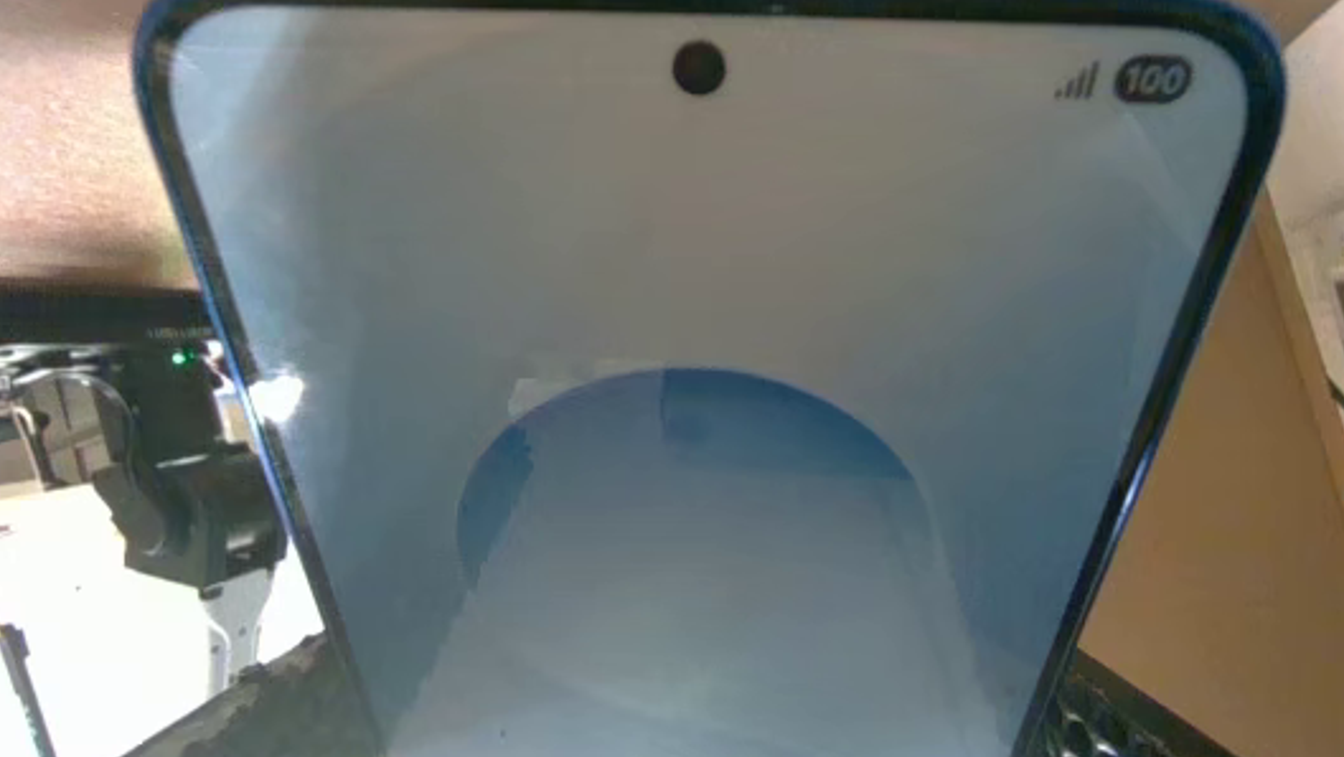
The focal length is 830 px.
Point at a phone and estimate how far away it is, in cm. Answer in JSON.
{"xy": [715, 262], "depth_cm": 6.4}
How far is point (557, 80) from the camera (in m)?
0.057
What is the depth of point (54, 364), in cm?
44.6
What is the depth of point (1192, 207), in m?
0.060
